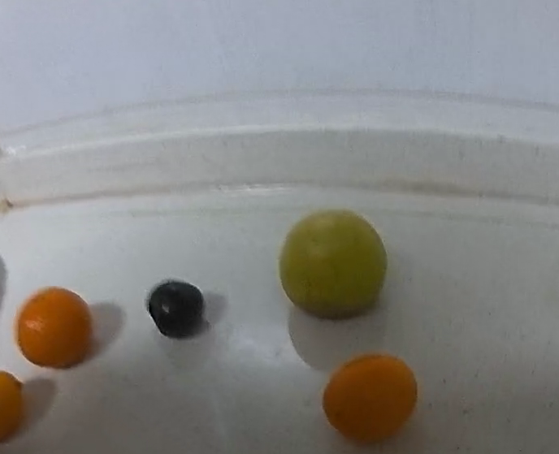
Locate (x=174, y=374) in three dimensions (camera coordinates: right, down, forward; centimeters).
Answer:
(-4.8, 6.3, 21.3)

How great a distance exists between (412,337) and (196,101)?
213mm

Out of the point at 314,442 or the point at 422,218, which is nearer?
the point at 314,442

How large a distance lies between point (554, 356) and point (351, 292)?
0.315 feet

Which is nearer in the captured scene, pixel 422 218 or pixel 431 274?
pixel 431 274

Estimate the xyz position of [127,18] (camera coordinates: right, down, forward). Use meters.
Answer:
(-0.102, -0.143, 0.305)

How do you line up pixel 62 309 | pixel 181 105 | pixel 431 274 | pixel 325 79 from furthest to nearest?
1. pixel 181 105
2. pixel 325 79
3. pixel 431 274
4. pixel 62 309

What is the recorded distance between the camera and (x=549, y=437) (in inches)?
6.26

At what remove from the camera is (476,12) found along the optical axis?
0.850ft

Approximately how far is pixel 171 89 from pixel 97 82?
59 mm

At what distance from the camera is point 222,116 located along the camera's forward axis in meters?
0.331

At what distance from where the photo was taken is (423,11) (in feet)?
0.876

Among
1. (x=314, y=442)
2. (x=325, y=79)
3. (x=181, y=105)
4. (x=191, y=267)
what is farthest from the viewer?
(x=181, y=105)

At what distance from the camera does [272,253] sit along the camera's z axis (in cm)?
27.9

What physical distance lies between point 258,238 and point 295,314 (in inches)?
2.80

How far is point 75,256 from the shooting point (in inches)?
12.19

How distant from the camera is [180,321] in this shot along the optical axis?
222 mm

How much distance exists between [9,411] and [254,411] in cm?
11.1

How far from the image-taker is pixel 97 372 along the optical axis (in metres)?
0.221

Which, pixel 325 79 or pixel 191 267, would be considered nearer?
pixel 191 267

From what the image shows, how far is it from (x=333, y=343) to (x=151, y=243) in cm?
14.3

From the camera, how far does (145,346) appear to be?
0.231m

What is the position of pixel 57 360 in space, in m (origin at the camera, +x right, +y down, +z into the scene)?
(-0.106, 0.056, 0.215)
